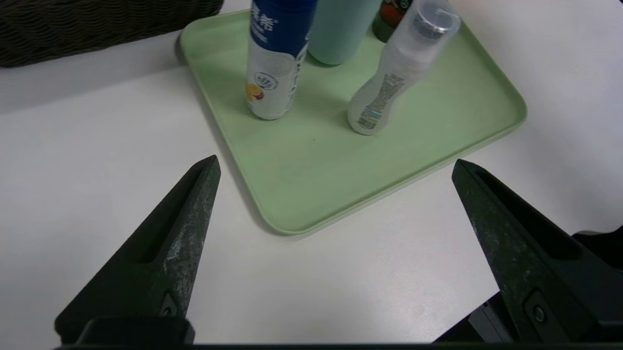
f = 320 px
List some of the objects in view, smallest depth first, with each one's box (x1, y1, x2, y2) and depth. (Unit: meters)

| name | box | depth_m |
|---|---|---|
| blue and white can | [246, 0, 317, 120] | 0.224 |
| clear plastic bottle | [348, 0, 461, 135] | 0.243 |
| dark wicker basket | [0, 0, 223, 67] | 0.268 |
| green tray | [181, 11, 527, 234] | 0.324 |

